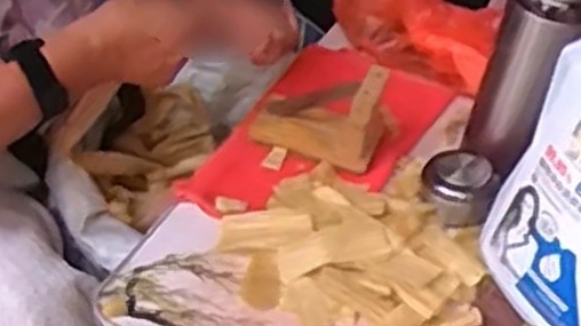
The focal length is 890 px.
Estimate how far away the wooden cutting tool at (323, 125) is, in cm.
80.9
